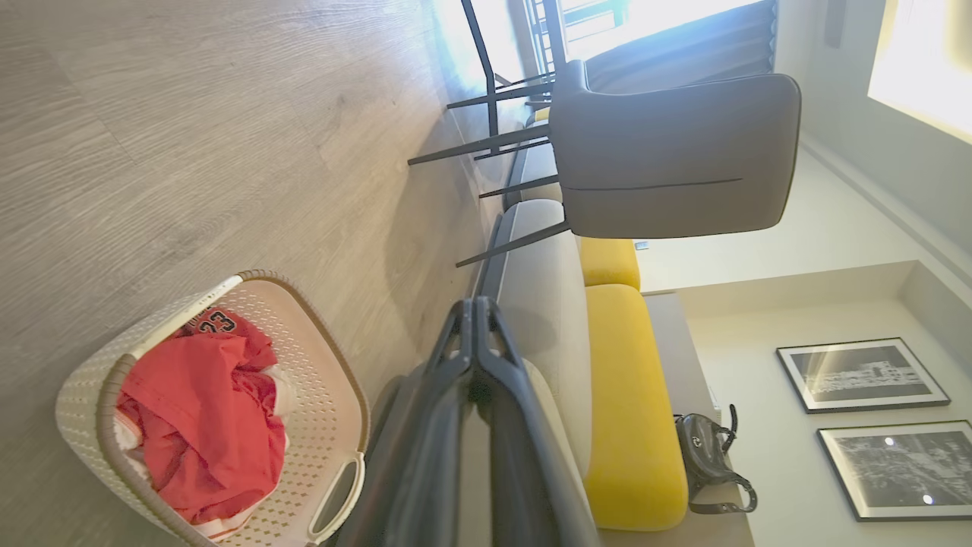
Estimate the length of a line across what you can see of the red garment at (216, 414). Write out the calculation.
Real size ≈ 15.2 cm
Edge pixels: (144, 447), (275, 388)
Size in pixels = √((275 − 144)² + (447 − 388)²) = 144 px
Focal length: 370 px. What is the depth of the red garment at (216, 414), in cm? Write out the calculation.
Depth = focal length × real size / size in pixels = 370 × 15.2 / 144 = 39.1 cm
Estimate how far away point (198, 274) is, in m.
0.478
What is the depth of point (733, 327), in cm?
259.3
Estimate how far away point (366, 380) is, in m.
0.755
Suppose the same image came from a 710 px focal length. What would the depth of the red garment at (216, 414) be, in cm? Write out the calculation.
Depth = focal length × real size / size in pixels = 710 × 15.2 / 144 = 74.9 cm
